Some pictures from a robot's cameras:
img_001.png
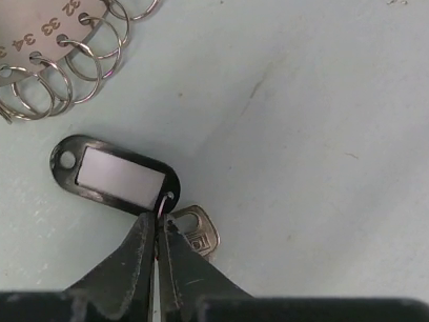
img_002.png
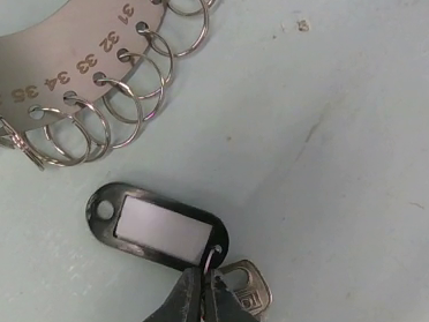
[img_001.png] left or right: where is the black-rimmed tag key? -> left
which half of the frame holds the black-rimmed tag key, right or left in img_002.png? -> left
